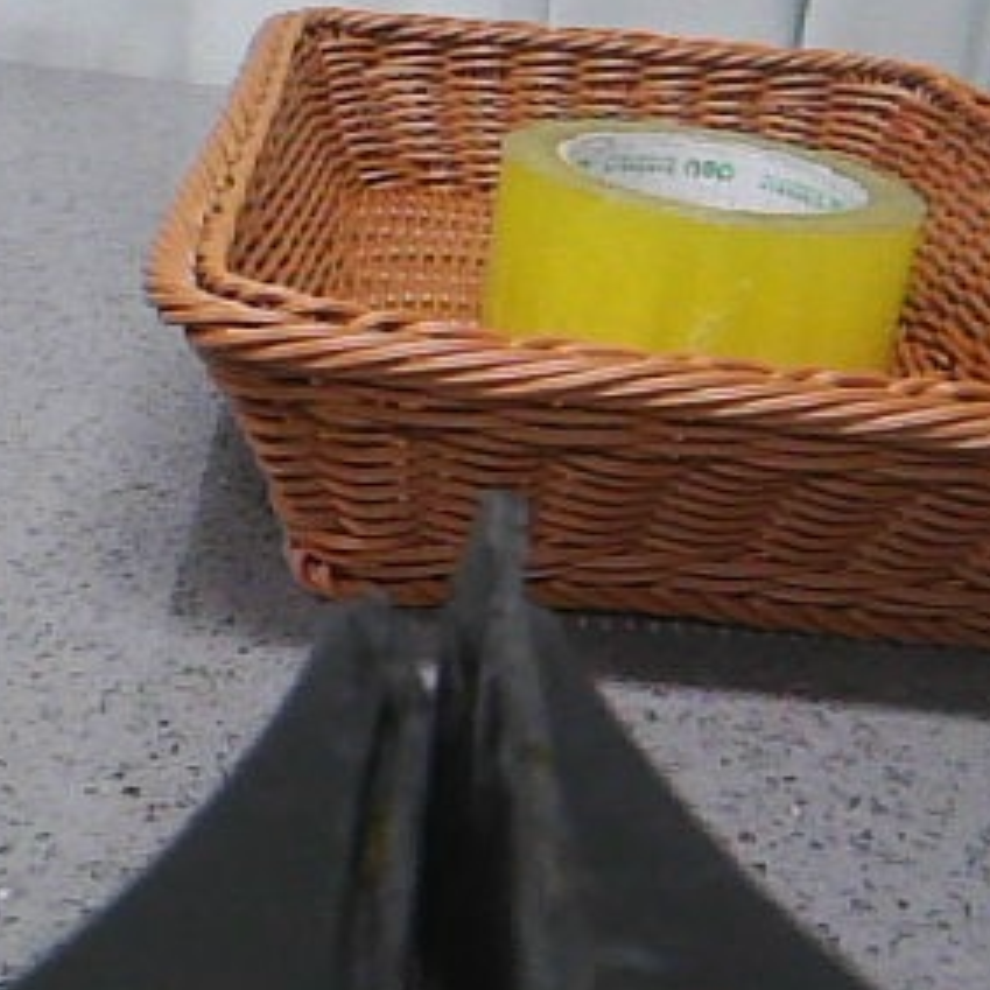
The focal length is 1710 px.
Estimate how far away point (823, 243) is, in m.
0.405
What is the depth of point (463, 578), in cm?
12.5
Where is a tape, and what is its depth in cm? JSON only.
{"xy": [645, 236], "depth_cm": 40.4}
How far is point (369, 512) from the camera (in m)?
0.321
